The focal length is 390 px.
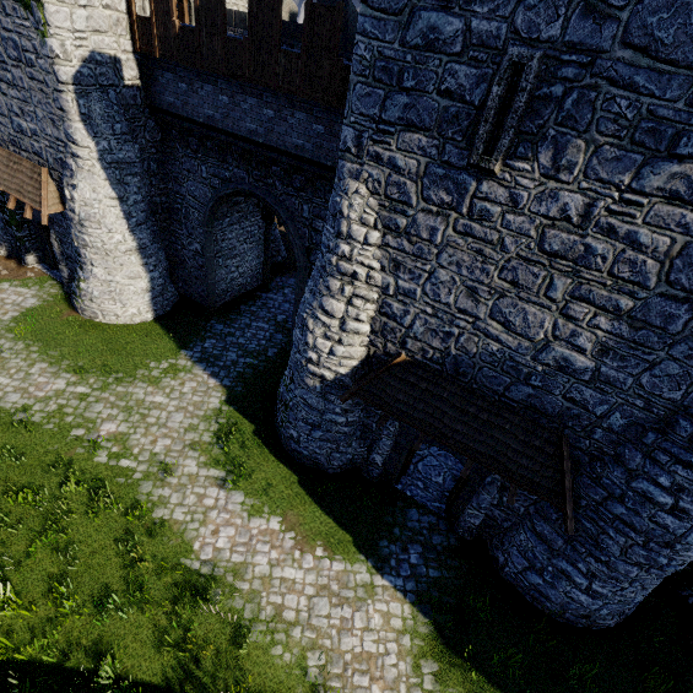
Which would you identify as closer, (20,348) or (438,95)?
(438,95)

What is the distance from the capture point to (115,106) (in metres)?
13.7

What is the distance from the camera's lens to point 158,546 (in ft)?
35.1

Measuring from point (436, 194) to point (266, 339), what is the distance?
12026 millimetres

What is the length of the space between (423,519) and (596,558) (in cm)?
472

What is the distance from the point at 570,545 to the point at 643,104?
31.8 ft

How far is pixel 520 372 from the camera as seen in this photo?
9048 mm

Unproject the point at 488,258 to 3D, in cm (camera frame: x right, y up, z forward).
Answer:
(297, 185, 819)

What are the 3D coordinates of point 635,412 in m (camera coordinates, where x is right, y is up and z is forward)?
(6.00, -1.36, 8.17)

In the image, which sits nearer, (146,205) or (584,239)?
(584,239)

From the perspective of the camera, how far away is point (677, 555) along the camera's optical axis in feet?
27.8

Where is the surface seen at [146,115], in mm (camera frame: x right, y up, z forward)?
(-7607, 8794, 14823)

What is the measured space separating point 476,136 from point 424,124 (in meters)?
1.07

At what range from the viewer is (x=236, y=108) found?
41.8ft

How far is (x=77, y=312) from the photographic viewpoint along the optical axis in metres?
17.4

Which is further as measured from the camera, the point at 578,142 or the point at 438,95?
the point at 438,95

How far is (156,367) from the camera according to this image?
51.7 feet

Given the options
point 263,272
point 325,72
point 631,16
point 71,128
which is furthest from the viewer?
point 263,272

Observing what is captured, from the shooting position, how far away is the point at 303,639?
961cm

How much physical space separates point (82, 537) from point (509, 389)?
1176cm

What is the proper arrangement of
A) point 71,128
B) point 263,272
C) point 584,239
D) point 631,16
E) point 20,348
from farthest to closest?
1. point 263,272
2. point 20,348
3. point 71,128
4. point 584,239
5. point 631,16

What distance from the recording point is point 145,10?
13.1 m

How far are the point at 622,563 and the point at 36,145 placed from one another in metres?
22.6
